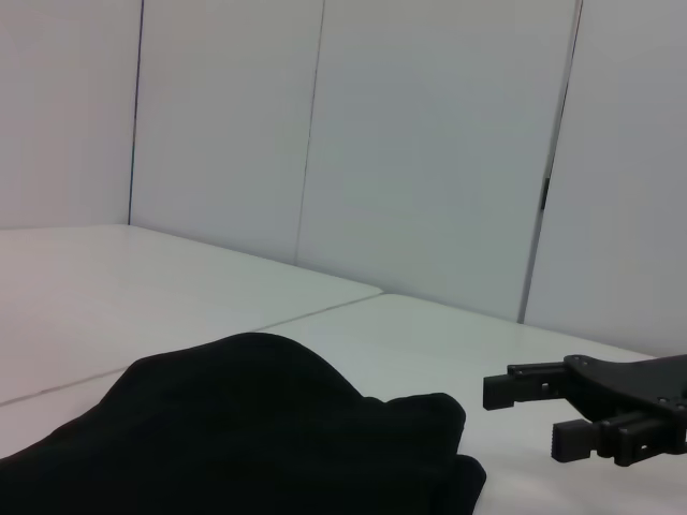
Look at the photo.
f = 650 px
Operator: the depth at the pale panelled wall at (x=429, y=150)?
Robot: Maybe 885 mm.
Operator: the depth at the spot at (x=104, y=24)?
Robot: Maybe 1052 mm.
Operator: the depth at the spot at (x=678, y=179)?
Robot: Maybe 747 mm.
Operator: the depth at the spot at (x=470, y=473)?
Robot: Maybe 415 mm.
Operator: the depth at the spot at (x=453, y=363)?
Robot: Maybe 657 mm.
